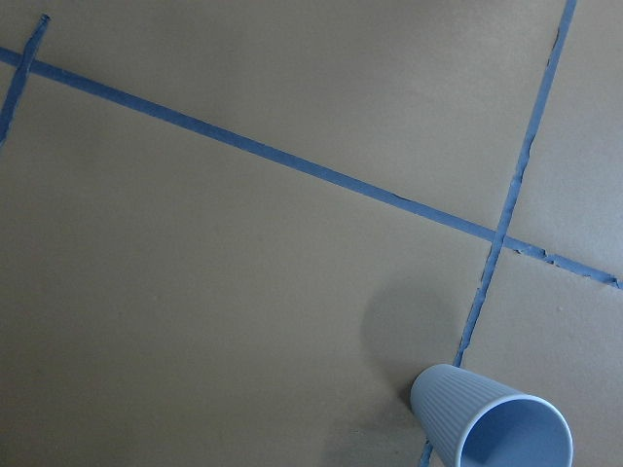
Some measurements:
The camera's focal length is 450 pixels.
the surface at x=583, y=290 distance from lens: 0.415 m
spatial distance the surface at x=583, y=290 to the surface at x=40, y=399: 0.464 m
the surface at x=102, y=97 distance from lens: 0.336 m
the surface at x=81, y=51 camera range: 0.333 m
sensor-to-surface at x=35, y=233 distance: 0.331 m
